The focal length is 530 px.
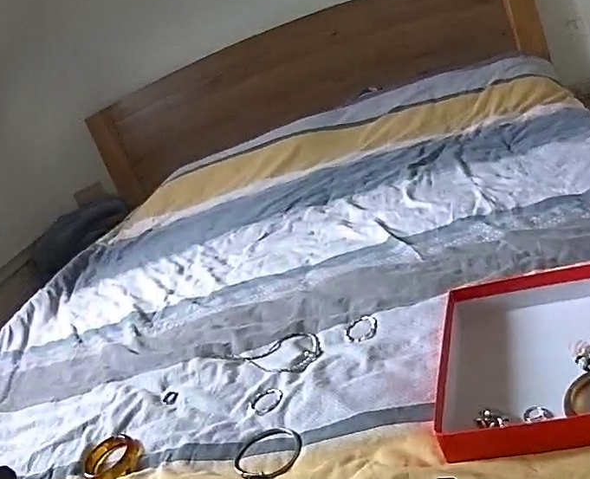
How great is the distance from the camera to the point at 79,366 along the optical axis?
2.943 feet

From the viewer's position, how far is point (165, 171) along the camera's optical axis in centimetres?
223.8

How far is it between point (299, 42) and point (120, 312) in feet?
4.352

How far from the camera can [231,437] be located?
1.749 ft

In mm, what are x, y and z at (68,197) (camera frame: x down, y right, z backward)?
(-239, -1080, -2409)

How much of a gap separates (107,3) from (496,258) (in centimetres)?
206.1

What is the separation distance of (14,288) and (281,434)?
6.492 feet

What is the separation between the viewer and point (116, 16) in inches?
81.58

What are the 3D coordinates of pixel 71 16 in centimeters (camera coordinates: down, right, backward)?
(-103.3, -99.2, -209.1)

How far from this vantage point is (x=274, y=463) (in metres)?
0.470

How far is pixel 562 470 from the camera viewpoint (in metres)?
0.322

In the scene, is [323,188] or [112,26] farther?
[112,26]

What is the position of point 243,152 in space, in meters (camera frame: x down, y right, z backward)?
(-0.304, -0.179, -1.821)

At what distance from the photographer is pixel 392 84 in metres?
1.947

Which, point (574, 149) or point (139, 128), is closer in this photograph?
point (574, 149)

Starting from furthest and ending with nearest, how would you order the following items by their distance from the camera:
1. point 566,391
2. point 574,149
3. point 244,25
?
point 244,25
point 574,149
point 566,391

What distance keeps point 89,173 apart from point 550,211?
2094 millimetres

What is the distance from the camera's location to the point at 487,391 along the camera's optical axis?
1.453 feet

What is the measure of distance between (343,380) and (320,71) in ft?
5.416

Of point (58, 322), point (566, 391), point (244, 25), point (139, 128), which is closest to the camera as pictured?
point (566, 391)

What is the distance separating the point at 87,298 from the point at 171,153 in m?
1.035

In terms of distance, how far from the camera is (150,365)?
770 millimetres

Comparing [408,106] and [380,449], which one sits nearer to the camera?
[380,449]
